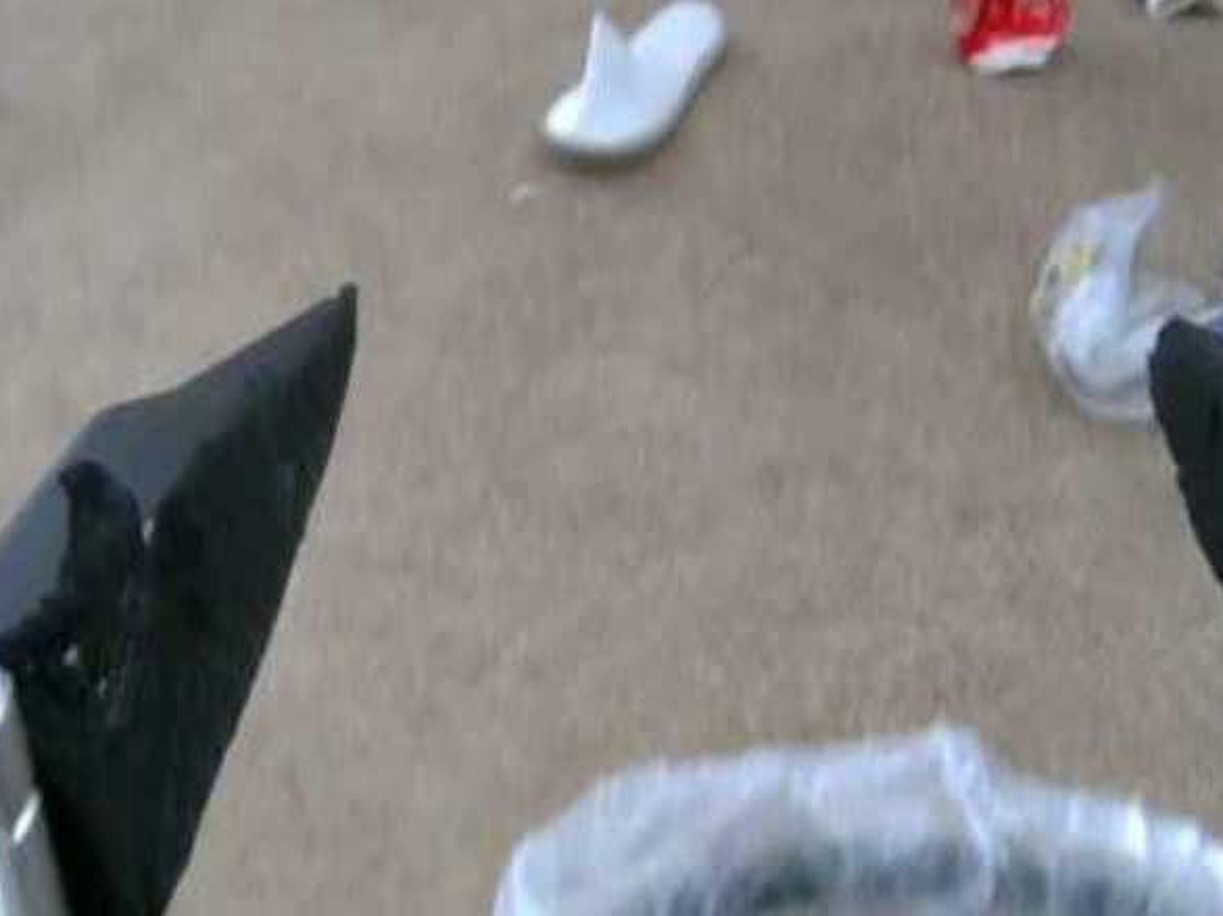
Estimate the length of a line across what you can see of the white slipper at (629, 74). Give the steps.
True size ≈ 9.3 cm
Opposite edges: (590, 54), (689, 104)
Size in pixels = √((689 - 590)² + (104 - 54)²) = 111 px
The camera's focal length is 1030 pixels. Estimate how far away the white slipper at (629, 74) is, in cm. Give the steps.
Distance from the camera = focal length × true size / size in pixels = 1030 × 9.3 / 111 = 86.3 cm
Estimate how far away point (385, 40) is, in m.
1.03
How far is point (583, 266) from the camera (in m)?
0.79
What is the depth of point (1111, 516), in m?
0.62
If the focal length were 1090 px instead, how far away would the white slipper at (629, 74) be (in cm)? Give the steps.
Distance from the camera = focal length × true size / size in pixels = 1090 × 9.3 / 111 = 91.3 cm
